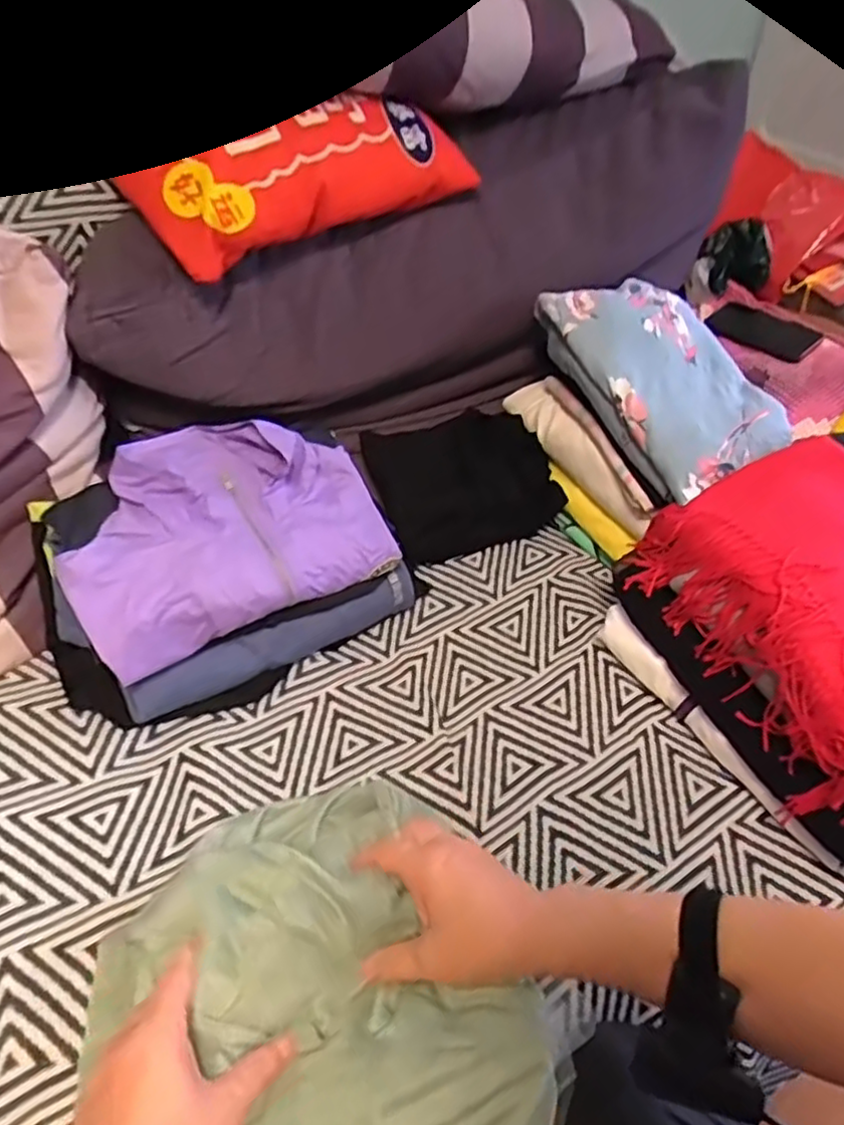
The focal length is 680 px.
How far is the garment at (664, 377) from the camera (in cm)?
78.4
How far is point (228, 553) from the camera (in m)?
0.652
